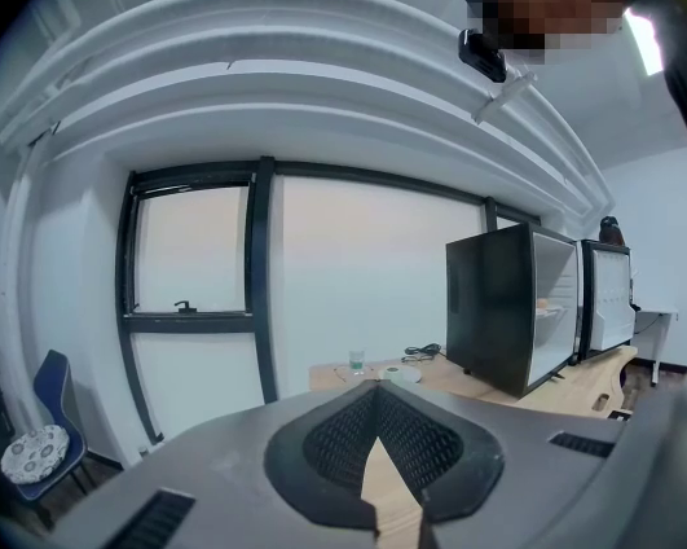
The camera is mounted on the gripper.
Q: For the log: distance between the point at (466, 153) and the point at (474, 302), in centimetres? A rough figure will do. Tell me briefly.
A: roughly 103 centimetres
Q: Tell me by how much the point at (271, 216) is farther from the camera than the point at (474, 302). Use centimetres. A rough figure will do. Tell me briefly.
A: Around 52 centimetres, I think.
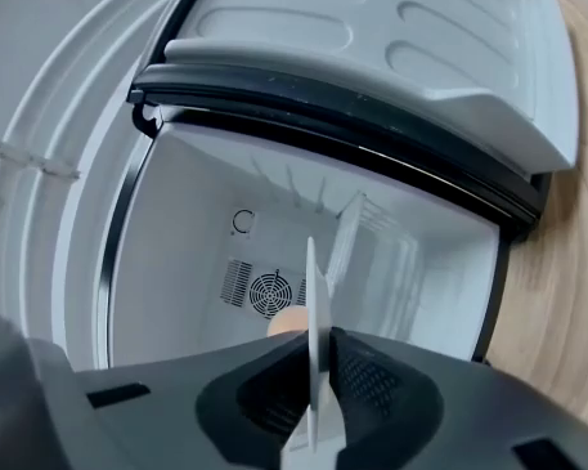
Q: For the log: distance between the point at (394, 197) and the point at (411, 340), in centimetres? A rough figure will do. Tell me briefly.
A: roughly 25 centimetres
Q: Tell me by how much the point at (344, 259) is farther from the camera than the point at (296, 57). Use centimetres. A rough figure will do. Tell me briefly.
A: Around 9 centimetres, I think.
